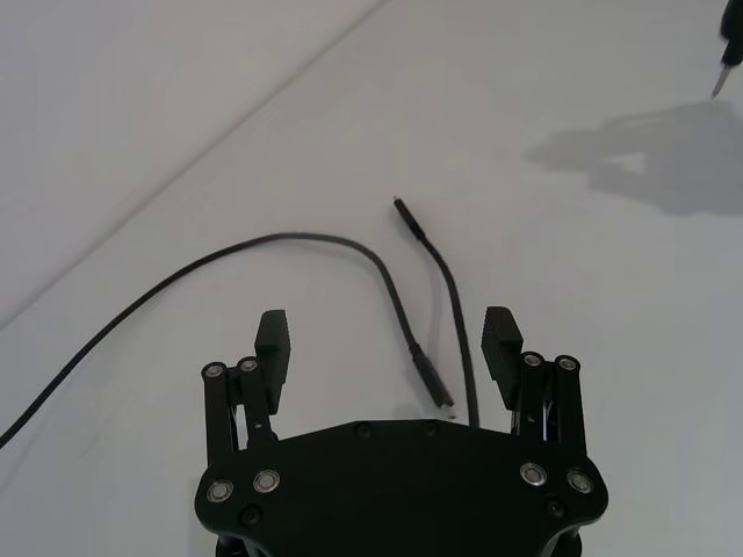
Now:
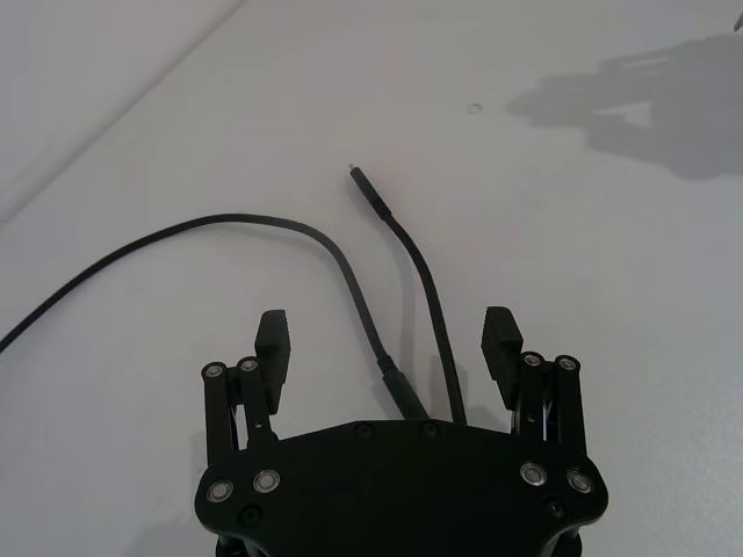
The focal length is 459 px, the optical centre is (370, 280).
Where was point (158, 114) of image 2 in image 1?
[235, 152]
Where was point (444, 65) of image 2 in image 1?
[475, 117]
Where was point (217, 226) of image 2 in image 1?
[282, 243]
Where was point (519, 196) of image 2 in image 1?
[533, 224]
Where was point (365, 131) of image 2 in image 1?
[406, 170]
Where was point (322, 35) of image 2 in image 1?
[373, 91]
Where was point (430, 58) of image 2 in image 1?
[464, 111]
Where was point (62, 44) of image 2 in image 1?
[167, 97]
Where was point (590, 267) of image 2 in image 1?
[589, 281]
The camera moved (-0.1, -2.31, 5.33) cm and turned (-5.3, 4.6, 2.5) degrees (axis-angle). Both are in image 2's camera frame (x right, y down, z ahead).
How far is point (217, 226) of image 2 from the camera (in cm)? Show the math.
In image 1: (282, 243)
Lens distortion: small
Corrected for the turn = (282, 243) rotated by (5.3, -4.6, -2.5) degrees = (239, 204)
Parallax in x = 239 - 217 = 22 px
Pixels from centre = 239 - 370 = -131 px
Depth = (focal length × move right - pixels from centre × move ahead) / parallax = (459 × (-0.1) - (-131) × 5.33) / 22 = (-45.9 - (-698.23)) / 22 = 652.33 / 22 = 29.7 cm
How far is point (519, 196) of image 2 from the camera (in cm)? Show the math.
In image 1: (533, 224)
Lens distortion: small
Corrected for the turn = (533, 224) rotated by (5.3, -4.6, -2.5) degrees = (491, 176)
Parallax in x = 491 - 519 = -28 px
Pixels from centre = 491 - 370 = 121 px
Depth = (focal length × move right - pixels from centre × move ahead) / parallax = (459 × (-0.1) - 121 × 5.33) / (-28) = (-45.9 - 644.93) / (-28) = -690.83 / (-28) = 24.7 cm
